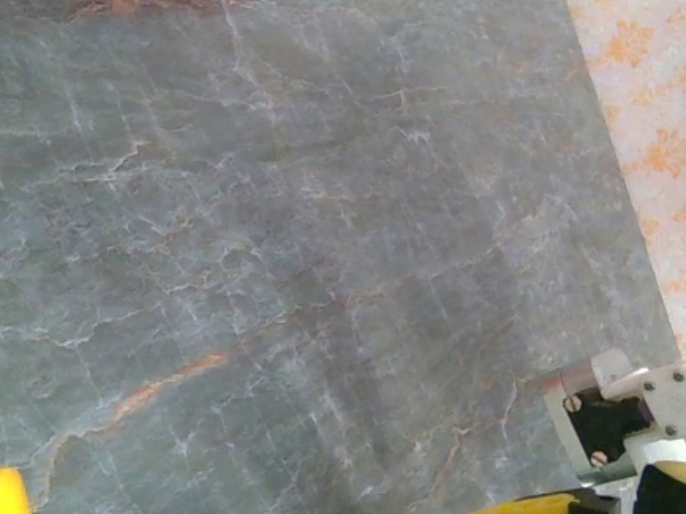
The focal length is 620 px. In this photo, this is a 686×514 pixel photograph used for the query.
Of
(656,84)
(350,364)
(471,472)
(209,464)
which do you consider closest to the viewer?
(209,464)

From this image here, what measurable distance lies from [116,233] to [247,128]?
9.7cm

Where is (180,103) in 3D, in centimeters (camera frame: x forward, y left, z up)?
(28.7, 7.5, 7.1)

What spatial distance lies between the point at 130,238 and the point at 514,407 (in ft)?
0.863

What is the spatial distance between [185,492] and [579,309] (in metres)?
0.368

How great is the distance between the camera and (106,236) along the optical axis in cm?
24.0

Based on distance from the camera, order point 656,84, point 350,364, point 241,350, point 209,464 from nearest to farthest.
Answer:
point 209,464 < point 241,350 < point 350,364 < point 656,84

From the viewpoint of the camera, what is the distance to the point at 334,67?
37.8 cm

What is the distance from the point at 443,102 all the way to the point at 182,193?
0.250 m

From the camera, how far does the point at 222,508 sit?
23.7 cm

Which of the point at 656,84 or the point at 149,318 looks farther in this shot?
the point at 656,84

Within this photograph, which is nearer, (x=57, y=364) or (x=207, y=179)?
(x=57, y=364)

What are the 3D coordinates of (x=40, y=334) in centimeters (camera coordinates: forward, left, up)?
(21.1, 10.5, -2.7)

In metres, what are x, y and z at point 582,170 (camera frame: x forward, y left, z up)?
(0.597, -0.226, 0.082)

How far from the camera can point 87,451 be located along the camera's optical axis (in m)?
0.209

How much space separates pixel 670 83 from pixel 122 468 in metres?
0.695

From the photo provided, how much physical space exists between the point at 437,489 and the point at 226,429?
0.427ft

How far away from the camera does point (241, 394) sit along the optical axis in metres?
0.259

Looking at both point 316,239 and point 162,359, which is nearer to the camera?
point 162,359

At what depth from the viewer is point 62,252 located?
0.741 ft

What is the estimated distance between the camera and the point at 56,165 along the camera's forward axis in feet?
0.771

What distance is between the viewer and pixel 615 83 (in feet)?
2.403

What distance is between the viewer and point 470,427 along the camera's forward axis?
35.7cm
